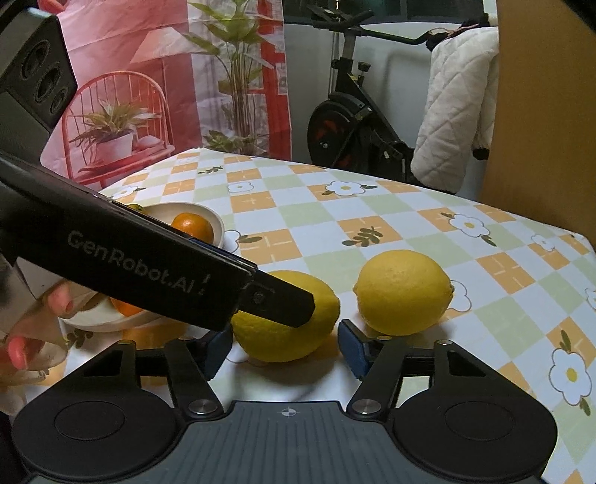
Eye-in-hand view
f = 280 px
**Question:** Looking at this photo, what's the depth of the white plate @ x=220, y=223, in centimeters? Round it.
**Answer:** Approximately 26 centimeters

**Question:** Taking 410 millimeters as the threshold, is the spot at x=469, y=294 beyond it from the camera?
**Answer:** No

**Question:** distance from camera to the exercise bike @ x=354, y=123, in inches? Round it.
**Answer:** Approximately 41 inches

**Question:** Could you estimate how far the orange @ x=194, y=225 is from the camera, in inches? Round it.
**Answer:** Approximately 9 inches

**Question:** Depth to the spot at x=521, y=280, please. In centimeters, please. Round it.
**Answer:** Approximately 21 centimeters

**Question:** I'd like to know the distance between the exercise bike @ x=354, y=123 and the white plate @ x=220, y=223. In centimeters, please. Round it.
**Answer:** Approximately 102 centimeters

